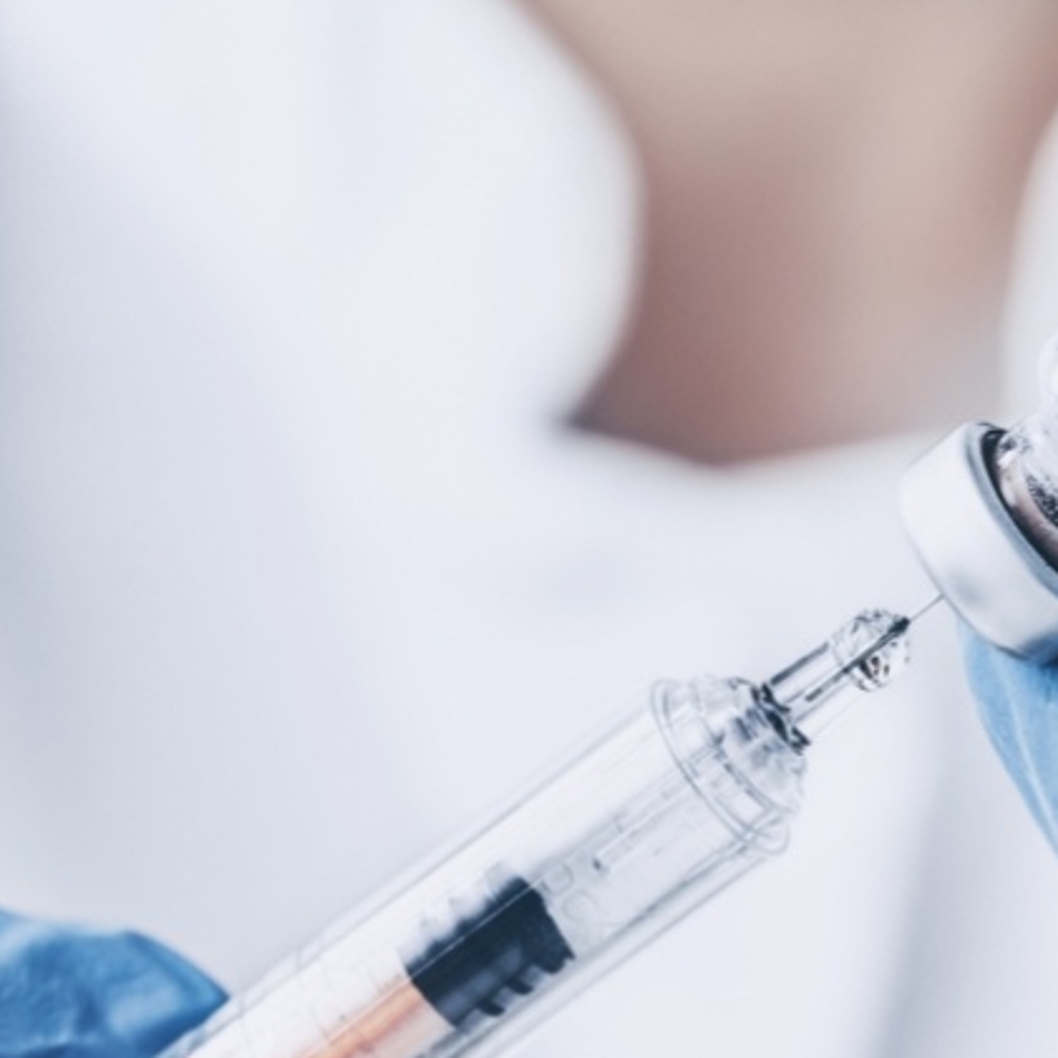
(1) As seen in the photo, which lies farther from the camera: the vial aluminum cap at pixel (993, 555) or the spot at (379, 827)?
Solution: spot at (379, 827)
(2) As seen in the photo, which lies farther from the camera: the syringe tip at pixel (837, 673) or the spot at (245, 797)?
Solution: spot at (245, 797)
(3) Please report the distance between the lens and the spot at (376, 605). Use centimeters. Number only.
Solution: 30.0
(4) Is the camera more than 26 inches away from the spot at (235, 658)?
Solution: no
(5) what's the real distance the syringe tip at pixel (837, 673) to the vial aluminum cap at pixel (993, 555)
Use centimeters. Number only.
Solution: 1.9
